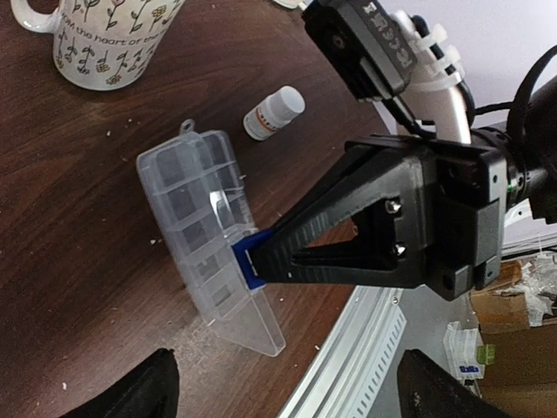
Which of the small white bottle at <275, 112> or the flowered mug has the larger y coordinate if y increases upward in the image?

the flowered mug

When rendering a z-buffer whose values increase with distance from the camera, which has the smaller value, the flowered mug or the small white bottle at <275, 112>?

the flowered mug

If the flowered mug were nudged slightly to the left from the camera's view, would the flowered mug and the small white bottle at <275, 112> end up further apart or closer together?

further apart

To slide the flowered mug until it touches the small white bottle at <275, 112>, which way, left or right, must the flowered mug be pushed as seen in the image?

right

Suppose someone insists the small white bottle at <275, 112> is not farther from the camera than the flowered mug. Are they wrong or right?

wrong

